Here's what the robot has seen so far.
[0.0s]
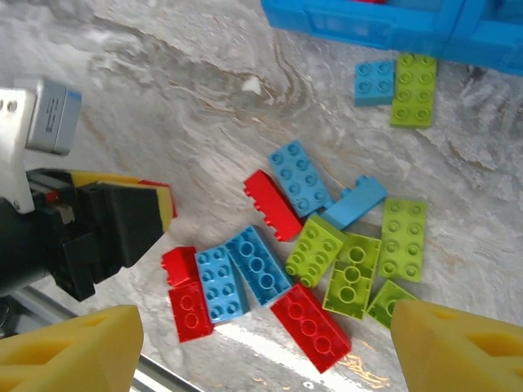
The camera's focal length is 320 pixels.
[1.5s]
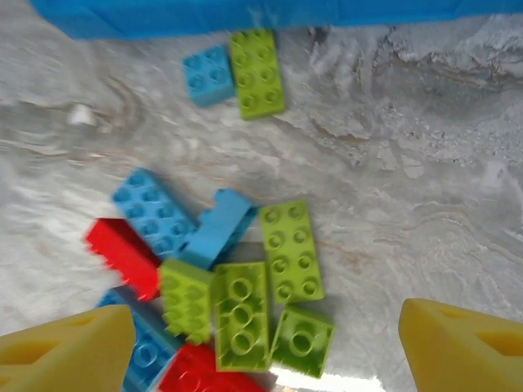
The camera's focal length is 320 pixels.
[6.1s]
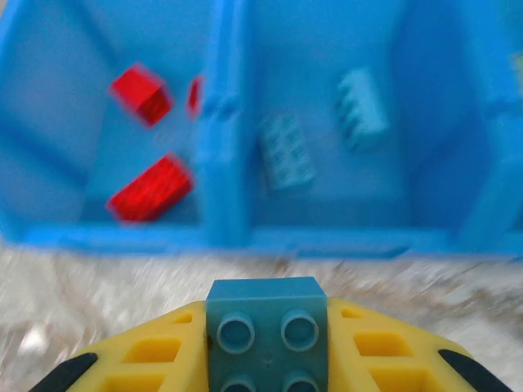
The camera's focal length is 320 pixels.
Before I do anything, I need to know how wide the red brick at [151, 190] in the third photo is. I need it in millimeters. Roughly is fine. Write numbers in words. Thirty-six millimetres
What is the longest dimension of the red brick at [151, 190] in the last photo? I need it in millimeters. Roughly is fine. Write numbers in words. Sixty-five millimetres
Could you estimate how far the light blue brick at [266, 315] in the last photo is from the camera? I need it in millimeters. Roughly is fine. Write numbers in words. Seventy-nine millimetres
